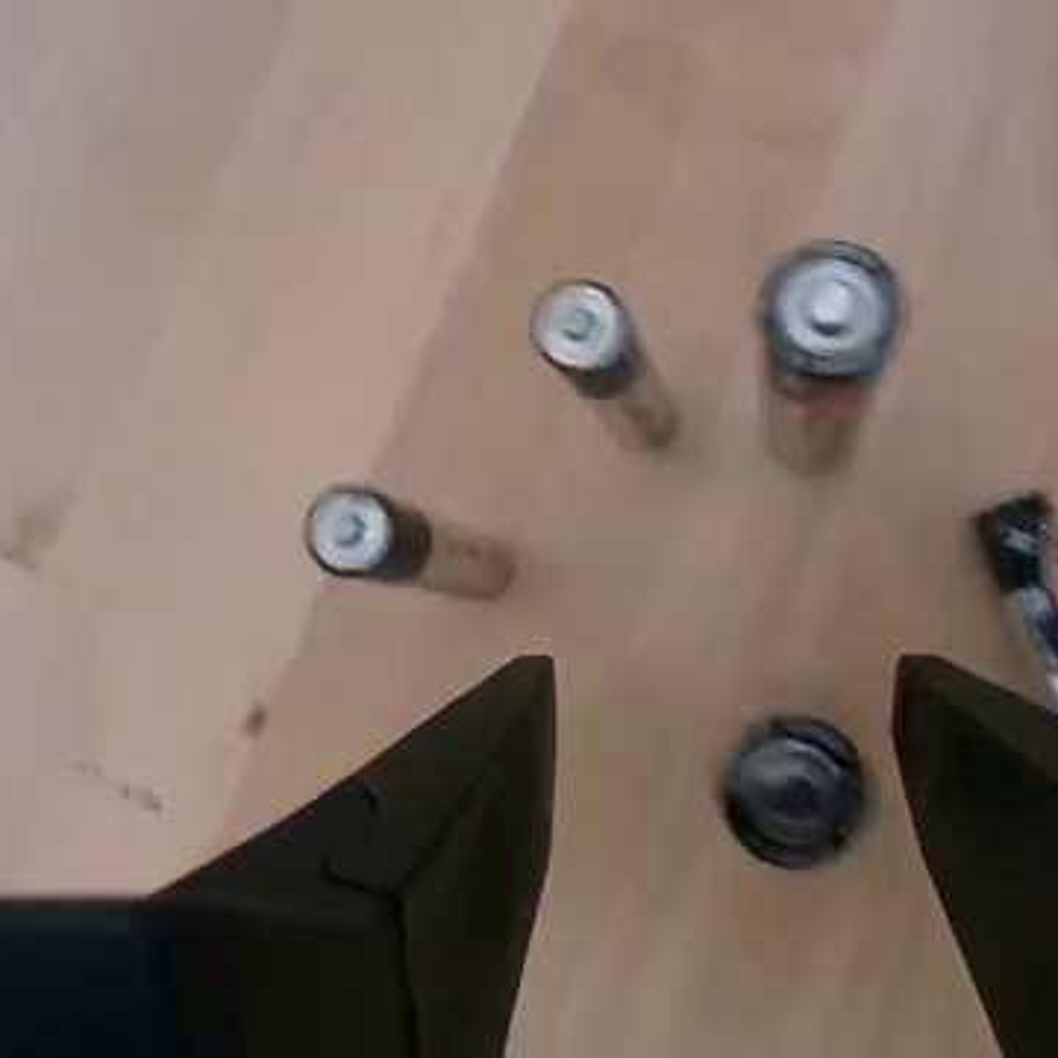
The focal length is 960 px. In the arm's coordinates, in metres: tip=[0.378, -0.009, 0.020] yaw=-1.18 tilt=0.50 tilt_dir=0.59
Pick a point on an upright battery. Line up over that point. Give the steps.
Upright battery: at (789, 789)
Spot straight below the gripper: (747, 698)
Gap right in the image ≈ 0.005 m
Gap up in the image ≈ -0.007 m
Image right, in the arm's axes = (cos(yaw), sin(yaw)) = (cos(-1.18), sin(-1.18)) = (0.381, -0.925)
Image up, in the arm's axes = (-sin(yaw), cos(yaw)) = (0.925, 0.381)
Move = gap right × image right + gap up × image up = 0.005 × (0.381, -0.925) + (-0.007) × (0.925, 0.381) = (-0.005, -0.007) m
Target = tip + move = (0.378, -0.009) + (-0.005, -0.007) = (0.373, -0.016) m
Distance to move = √((-0.005)² + (-0.007)²) = 0.009 m
Lined up before moving (within 0.02 m)? 0.009 < 0.02, so yes
